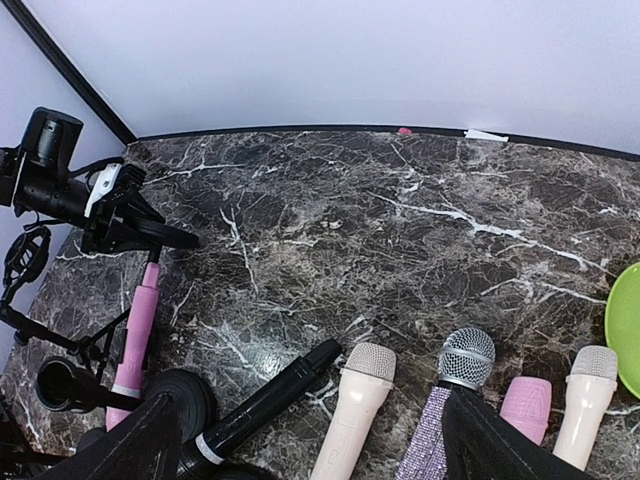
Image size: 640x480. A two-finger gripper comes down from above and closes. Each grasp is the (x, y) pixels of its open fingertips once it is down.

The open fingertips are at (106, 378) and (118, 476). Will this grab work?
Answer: No

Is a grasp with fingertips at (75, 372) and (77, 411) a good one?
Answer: No

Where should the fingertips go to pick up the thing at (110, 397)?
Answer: [[65, 427], [80, 350]]

